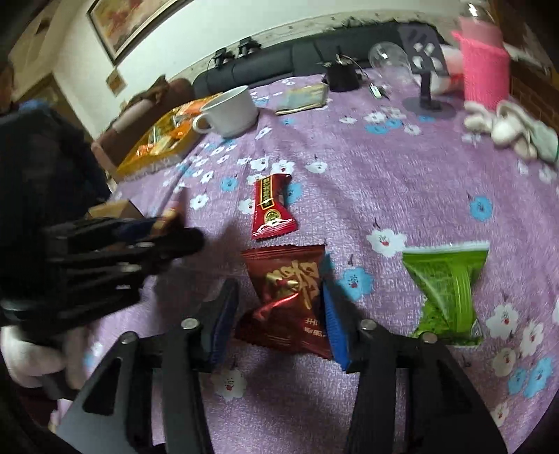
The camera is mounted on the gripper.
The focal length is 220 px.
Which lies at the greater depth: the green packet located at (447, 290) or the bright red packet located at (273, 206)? The bright red packet
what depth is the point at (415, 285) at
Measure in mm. Approximately 102 mm
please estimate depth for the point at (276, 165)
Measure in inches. Approximately 8.2 in
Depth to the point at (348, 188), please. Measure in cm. Approximately 16.4 cm
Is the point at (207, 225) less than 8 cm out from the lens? No
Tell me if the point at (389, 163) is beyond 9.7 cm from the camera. Yes
